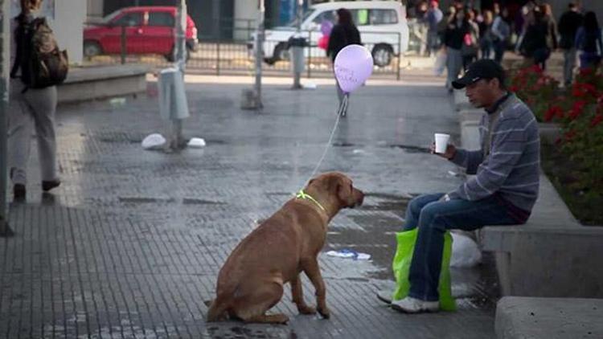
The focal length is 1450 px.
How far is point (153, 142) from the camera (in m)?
17.062
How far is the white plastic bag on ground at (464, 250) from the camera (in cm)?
1021.9
